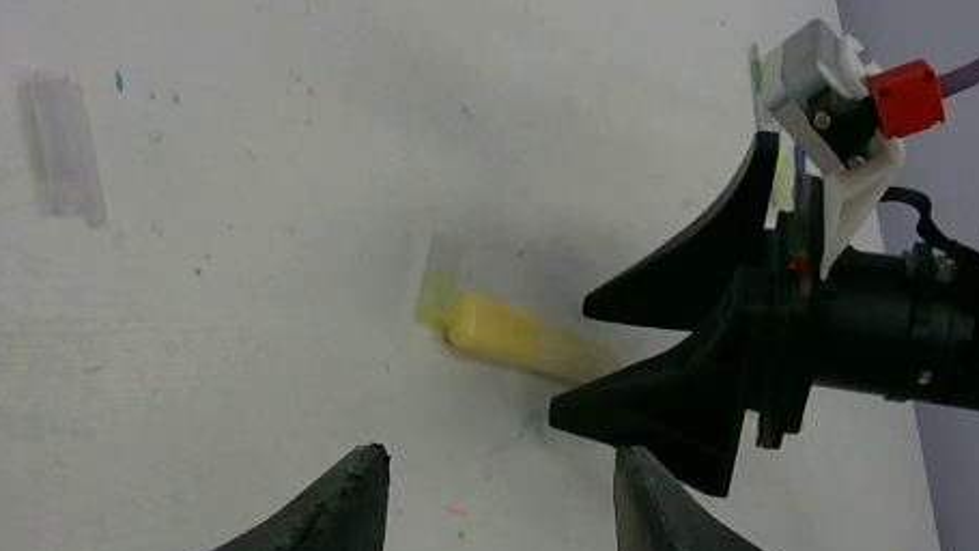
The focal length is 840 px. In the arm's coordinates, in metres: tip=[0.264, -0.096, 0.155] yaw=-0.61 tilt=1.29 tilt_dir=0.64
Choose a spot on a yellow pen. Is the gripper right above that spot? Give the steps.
Yellow pen: pixel (513, 338)
Going straight down, the gripper lands at: (139, 499)
Offset right in the picture: about 0.141 m
Offset up in the picture: about 0.076 m
Picture right, in the arm's axes = (cos(yaw), sin(yaw)) = (cos(-0.61), sin(-0.61)) = (0.820, -0.573)
Picture up, in the arm's axes = (-sin(yaw), cos(yaw)) = (0.573, 0.820)
Move = offset right * picture right + offset up * picture up = 0.141 * (0.820, -0.573) + 0.076 * (0.573, 0.820) = (0.159, -0.018) m
Target = tip + move = (0.264, -0.096) + (0.159, -0.018) = (0.423, -0.114) m
Distance to move = sqrt(0.159^2 + (-0.018)^2) = 0.160 m
Lined up (within 0.02 m)? 0.160 >= 0.02, so no
